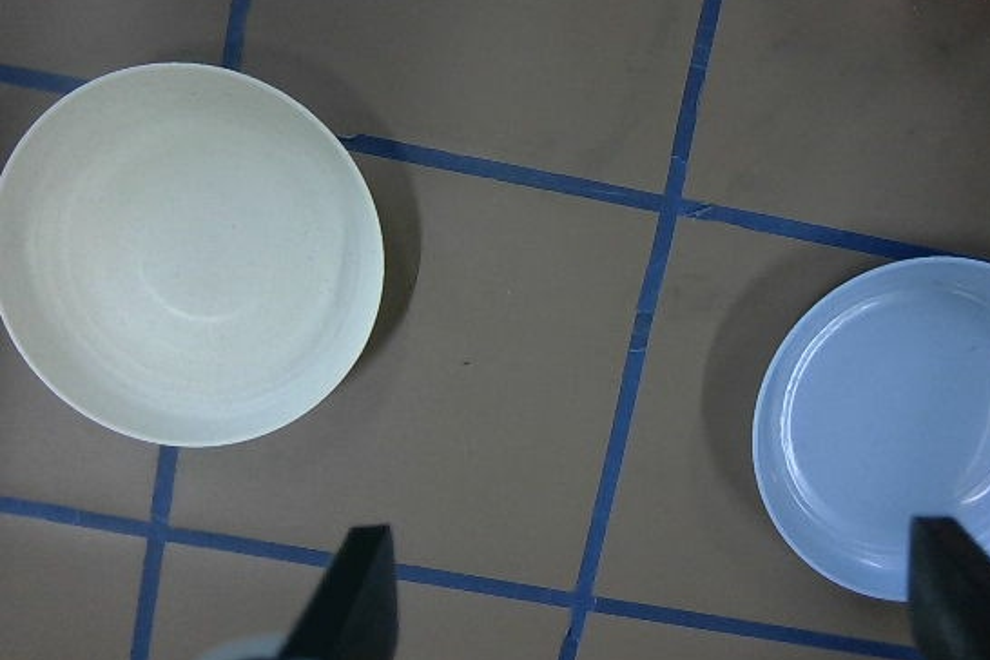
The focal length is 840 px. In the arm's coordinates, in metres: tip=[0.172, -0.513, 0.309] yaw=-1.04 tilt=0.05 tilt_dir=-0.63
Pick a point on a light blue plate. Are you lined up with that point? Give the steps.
Light blue plate: at (925, 425)
Spot straight below the gripper: (582, 298)
Offset right in the picture ≈ 0.200 m
Offset up in the picture ≈ -0.080 m
Picture right, in the arm's axes = (cos(yaw), sin(yaw)) = (cos(-1.04), sin(-1.04)) = (0.506, -0.862)
Picture up, in the arm's axes = (-sin(yaw), cos(yaw)) = (0.862, 0.506)
Move = offset right × picture right + offset up × picture up = 0.200 × (0.506, -0.862) + (-0.080) × (0.862, 0.506) = (0.032, -0.213) m
Goal = tip + move = (0.172, -0.513) + (0.032, -0.213) = (0.204, -0.726) m
Length of the move = √(0.032² + (-0.213)²) = 0.215 m
Lined up (within 0.02 m)? 0.215 ≥ 0.02, so no
